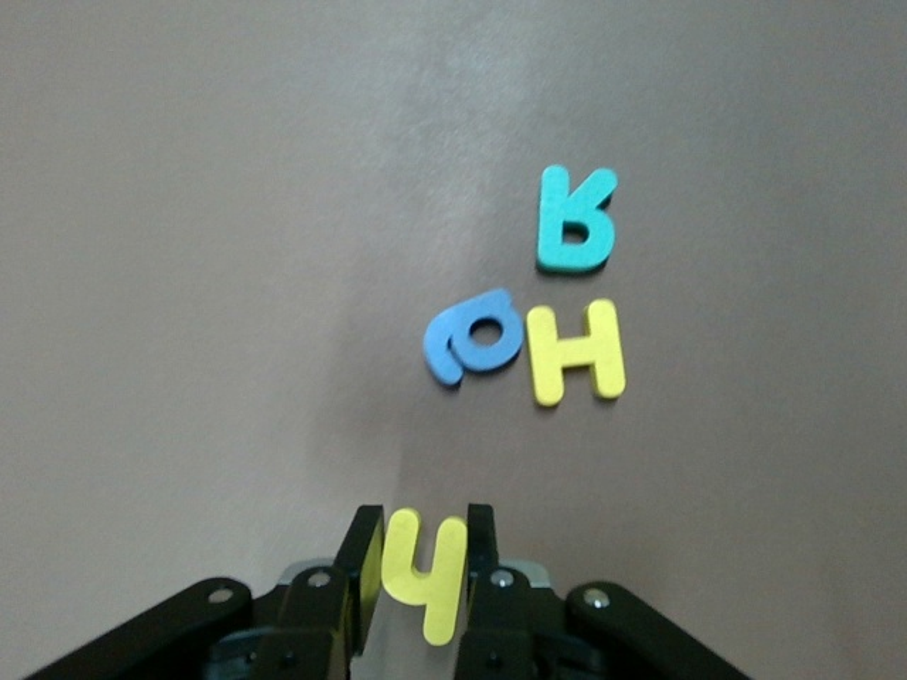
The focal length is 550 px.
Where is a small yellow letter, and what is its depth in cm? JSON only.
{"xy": [597, 350], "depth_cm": 17.9}
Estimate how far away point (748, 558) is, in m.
0.180
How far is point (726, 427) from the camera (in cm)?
18.4
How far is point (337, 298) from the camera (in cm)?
18.9
